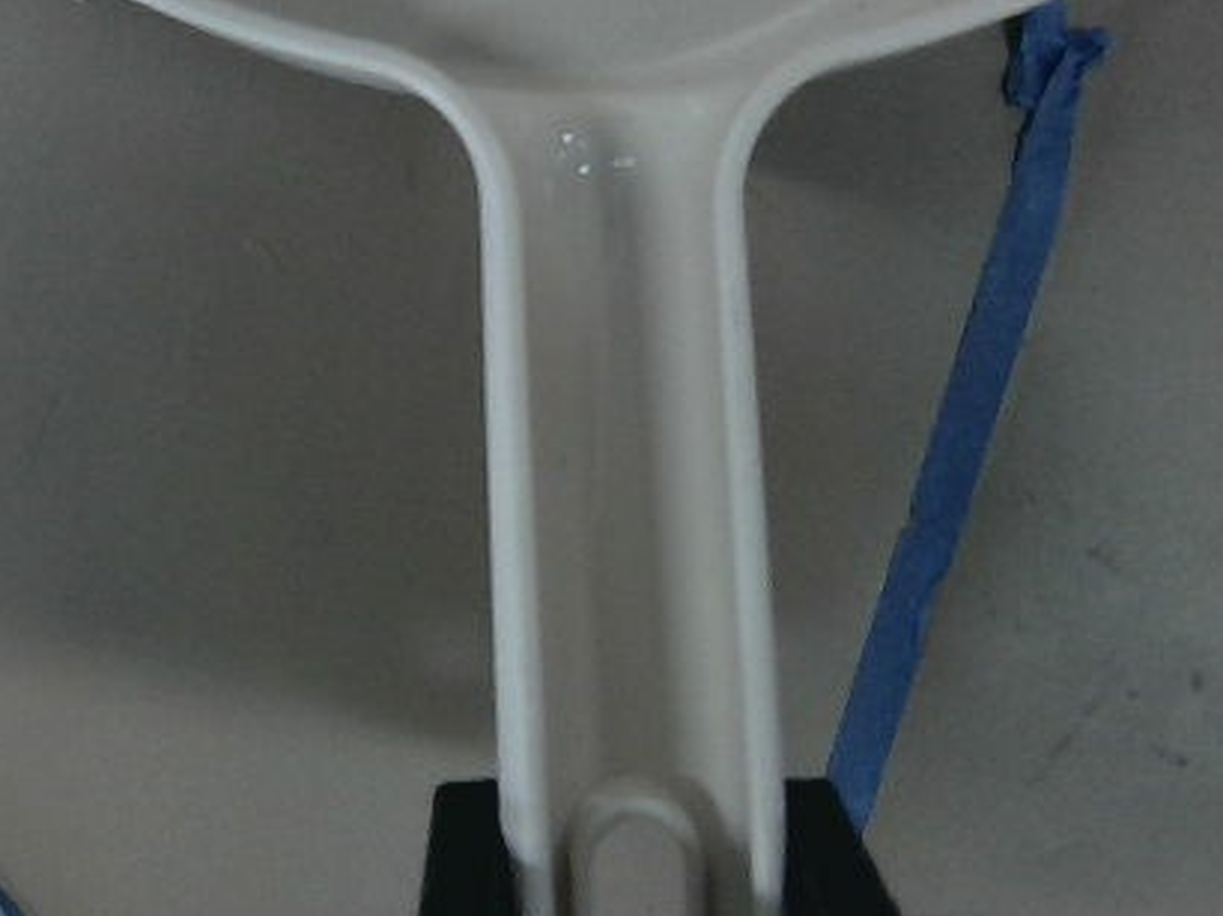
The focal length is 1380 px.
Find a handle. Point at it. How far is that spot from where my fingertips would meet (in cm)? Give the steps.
Where the fingertips would meet: pixel (634, 877), depth ≈ 16.0 cm
Handle: pixel (633, 657), depth ≈ 15.2 cm
Ahead = object depth - fingertip depth = 15.2 - 16.0 = -0.8 cm
Right of the fingertips ≈ -0.1 cm
Down from the fingertips ≈ -2.7 cm
Total distance = √(ahead² + right² + down²) = √((-0.8)² + (-0.1)² + (-2.7)²) = 2.8 cm
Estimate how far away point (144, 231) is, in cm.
23.5
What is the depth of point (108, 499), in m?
0.239
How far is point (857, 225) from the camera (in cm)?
23.6
